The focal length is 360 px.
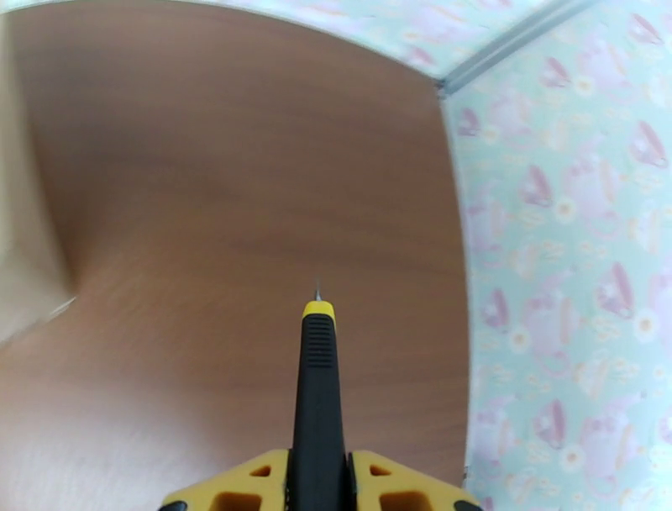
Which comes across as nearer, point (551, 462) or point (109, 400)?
point (109, 400)

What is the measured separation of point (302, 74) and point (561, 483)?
61.9 centimetres

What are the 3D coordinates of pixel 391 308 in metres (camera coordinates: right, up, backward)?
(0.072, -0.030, -0.376)

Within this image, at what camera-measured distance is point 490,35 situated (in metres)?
0.419

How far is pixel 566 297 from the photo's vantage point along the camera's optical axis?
36.8cm

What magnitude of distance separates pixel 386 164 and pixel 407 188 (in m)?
0.040

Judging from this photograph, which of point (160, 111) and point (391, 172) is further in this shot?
point (391, 172)

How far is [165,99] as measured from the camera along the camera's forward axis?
0.296 meters

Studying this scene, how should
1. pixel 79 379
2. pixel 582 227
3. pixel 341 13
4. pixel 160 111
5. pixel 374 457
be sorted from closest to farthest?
pixel 374 457 → pixel 79 379 → pixel 160 111 → pixel 582 227 → pixel 341 13

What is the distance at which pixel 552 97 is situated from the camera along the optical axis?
1.223 ft

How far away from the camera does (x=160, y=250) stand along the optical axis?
279 millimetres

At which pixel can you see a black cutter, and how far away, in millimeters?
[317, 378], 98 millimeters

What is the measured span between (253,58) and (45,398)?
0.417 metres

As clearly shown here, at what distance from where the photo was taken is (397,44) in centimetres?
47.6

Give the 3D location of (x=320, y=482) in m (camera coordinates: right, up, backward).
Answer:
(-0.001, -0.046, -0.071)

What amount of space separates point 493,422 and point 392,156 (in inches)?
15.54

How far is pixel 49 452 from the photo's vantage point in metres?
0.199

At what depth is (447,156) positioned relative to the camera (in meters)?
0.471
